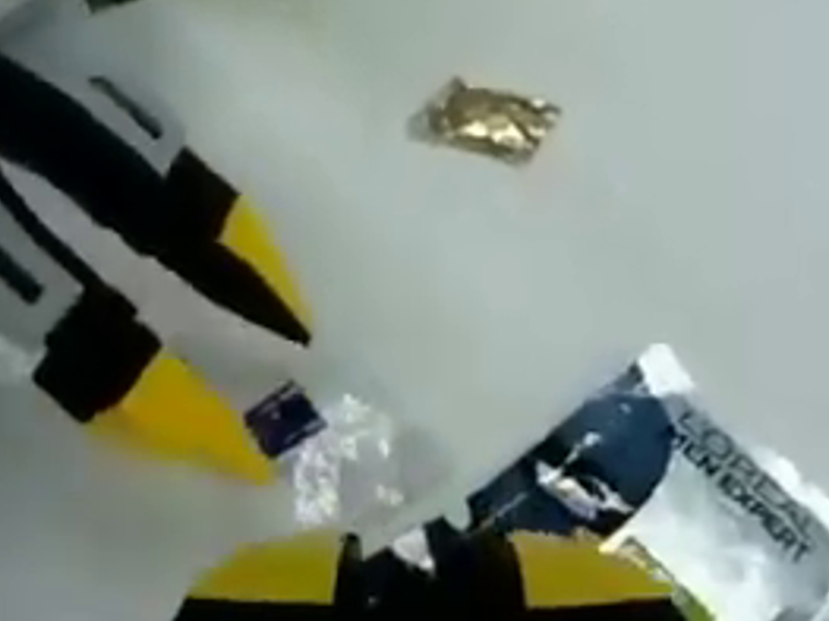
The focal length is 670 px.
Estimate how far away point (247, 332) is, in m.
0.24
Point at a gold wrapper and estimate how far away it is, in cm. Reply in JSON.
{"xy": [483, 121], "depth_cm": 34.5}
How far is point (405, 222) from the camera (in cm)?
28.5
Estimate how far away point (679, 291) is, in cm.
26.2
